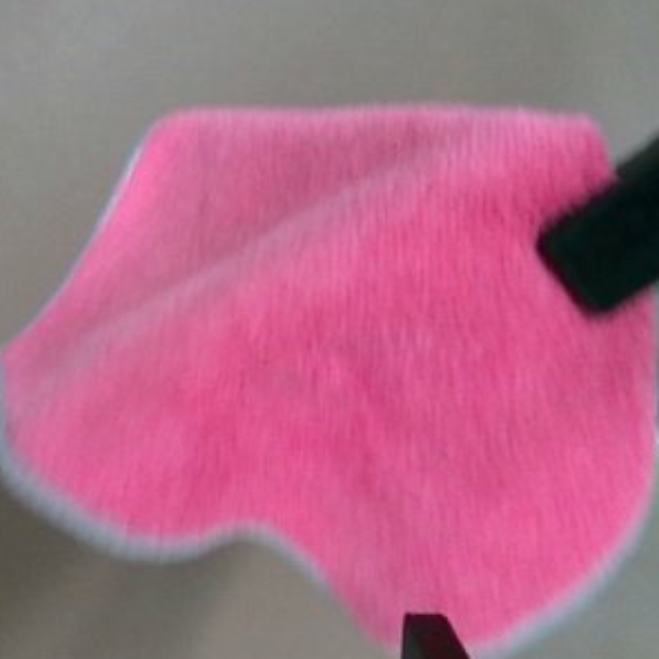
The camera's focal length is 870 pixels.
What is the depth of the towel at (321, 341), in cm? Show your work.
True size ≈ 14.6 cm
Opposite edges: (309, 567), (334, 109)
Size in the image = √((334 - 309)² + (567 - 109)²) = 459 px
Depth = focal length · true size / size in the image = 870 · 14.6 / 459 = 27.7 cm
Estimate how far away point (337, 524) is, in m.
0.27
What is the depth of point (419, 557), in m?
0.26
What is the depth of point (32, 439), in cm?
28.3
